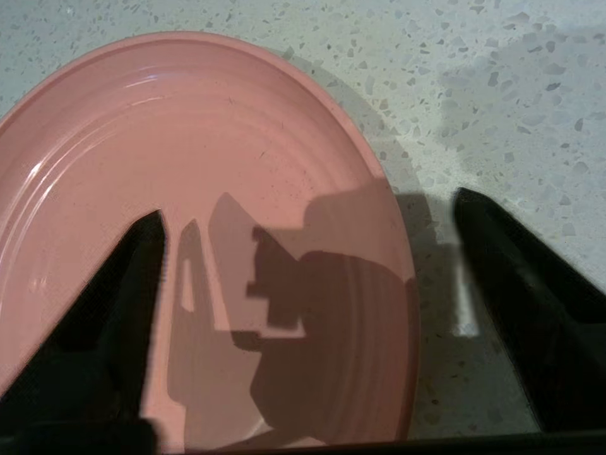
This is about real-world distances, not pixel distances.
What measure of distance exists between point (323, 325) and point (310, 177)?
4.7 centimetres

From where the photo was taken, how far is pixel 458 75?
0.137m

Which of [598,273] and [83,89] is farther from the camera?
[83,89]

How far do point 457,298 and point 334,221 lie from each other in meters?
0.044

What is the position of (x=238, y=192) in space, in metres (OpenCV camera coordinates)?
(-0.023, -0.012, 0.146)

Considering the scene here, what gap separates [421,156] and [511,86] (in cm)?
3.4

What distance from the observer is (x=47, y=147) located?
17.0cm

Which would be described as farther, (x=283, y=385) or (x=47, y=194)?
(x=47, y=194)

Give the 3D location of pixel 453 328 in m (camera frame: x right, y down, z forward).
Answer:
(0.045, 0.030, 0.123)

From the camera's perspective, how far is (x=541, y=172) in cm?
12.4

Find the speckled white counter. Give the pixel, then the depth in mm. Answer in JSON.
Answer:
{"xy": [541, 95], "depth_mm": 128}

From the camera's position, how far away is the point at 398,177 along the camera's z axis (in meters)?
0.137

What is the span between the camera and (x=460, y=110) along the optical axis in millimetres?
135

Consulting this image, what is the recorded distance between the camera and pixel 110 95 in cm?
16.5

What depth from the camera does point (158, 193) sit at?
15.8 cm

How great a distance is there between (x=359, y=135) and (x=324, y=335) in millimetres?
61

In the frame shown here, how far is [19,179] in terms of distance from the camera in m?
0.171

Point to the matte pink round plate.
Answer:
(153, 203)
